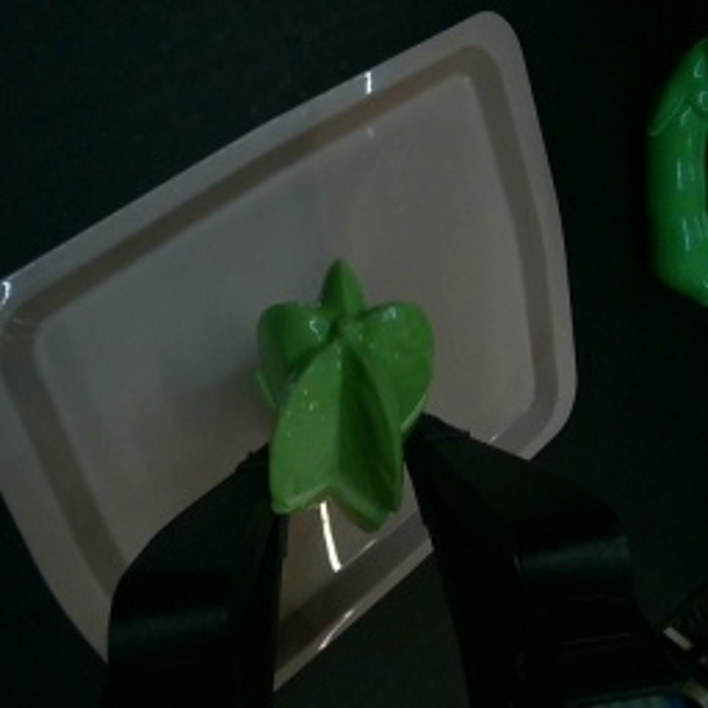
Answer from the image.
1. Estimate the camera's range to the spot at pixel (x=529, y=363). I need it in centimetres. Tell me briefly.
The depth of the spot at pixel (x=529, y=363) is 20.9 centimetres.
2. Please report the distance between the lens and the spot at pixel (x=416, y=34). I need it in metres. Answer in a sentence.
From the viewpoint of this photo, the spot at pixel (x=416, y=34) is 0.167 metres away.
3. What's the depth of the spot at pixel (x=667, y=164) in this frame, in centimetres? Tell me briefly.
The depth of the spot at pixel (x=667, y=164) is 20.4 centimetres.
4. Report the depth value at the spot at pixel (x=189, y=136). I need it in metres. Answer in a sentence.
The spot at pixel (x=189, y=136) appears at a camera distance of 0.145 metres.
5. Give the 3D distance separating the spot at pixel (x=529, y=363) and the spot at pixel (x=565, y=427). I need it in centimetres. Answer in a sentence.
The segment joining the spot at pixel (x=529, y=363) and the spot at pixel (x=565, y=427) has a length of 4.3 centimetres.
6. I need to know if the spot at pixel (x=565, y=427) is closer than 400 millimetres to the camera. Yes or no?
Yes
